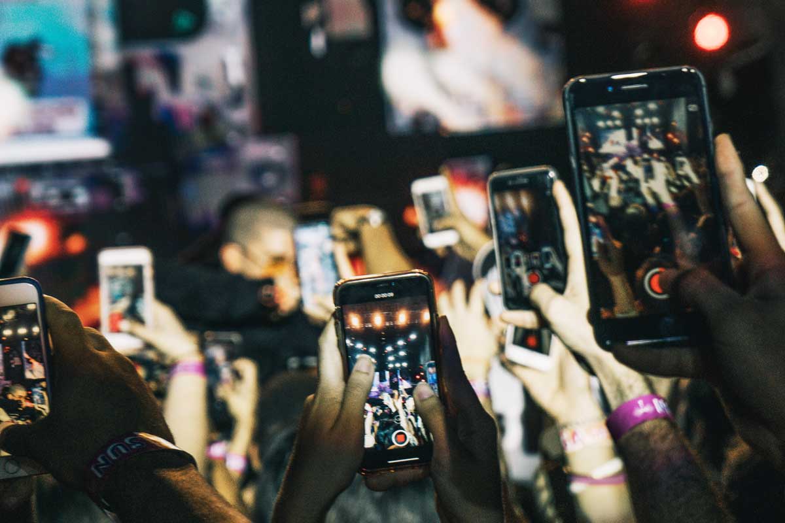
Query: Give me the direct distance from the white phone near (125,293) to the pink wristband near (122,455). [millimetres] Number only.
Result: 567
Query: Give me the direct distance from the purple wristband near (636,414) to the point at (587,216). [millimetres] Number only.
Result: 190
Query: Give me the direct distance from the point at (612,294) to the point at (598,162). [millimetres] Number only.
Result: 115
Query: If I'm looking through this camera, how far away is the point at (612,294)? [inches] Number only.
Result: 36.2
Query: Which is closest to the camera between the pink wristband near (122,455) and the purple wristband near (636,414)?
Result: pink wristband
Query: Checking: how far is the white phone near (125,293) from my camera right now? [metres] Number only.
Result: 1.375
